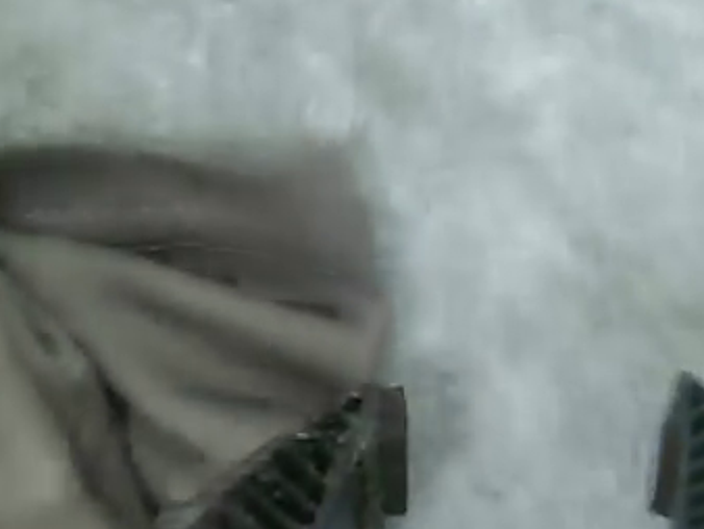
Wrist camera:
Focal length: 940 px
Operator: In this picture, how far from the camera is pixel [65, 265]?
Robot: 16 cm
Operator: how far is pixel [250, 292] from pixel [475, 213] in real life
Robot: 4 cm
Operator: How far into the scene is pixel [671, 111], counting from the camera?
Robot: 14 cm
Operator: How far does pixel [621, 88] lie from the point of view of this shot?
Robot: 14 cm
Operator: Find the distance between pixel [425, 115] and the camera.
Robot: 14 cm
